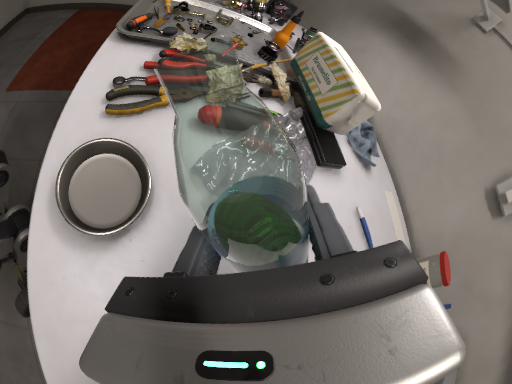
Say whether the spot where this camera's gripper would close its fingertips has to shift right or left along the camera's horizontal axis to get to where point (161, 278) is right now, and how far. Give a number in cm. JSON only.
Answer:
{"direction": "left", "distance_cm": 4.1}

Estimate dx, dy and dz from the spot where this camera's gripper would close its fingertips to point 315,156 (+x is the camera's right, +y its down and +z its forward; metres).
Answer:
(0.108, -0.077, 0.226)

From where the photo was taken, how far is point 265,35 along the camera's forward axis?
0.532 meters

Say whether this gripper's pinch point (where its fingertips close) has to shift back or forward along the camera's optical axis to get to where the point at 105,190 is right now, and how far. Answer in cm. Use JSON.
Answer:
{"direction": "forward", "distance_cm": 2.9}

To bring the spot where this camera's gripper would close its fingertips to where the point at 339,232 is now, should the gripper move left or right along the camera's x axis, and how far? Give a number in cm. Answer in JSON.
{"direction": "right", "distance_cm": 3.4}

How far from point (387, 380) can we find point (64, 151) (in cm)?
30.0

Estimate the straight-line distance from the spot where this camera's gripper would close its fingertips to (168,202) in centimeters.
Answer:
12.2

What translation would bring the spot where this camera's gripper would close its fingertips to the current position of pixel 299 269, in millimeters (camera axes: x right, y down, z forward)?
(9, 14, -92)

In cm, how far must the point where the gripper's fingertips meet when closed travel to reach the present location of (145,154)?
16.4

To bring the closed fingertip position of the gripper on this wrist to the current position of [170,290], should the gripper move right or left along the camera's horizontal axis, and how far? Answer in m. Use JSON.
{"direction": "left", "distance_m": 0.034}

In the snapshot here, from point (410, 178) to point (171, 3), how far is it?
35.40 inches

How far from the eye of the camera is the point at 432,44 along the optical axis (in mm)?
403

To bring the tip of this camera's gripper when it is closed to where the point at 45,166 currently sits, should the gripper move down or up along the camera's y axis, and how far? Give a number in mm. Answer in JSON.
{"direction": "up", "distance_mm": 39}

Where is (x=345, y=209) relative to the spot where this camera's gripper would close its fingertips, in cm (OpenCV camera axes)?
(16.8, 2.4, 22.4)

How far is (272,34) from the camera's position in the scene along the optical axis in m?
0.555

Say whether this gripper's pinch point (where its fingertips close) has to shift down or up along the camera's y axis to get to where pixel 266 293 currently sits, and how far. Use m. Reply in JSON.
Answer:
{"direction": "down", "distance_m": 0.019}

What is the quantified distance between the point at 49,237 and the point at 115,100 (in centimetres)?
19.5

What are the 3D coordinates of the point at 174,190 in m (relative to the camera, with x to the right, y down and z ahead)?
(-0.094, -0.002, 0.226)

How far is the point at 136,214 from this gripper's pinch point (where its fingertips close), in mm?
122

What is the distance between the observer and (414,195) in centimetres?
52.7
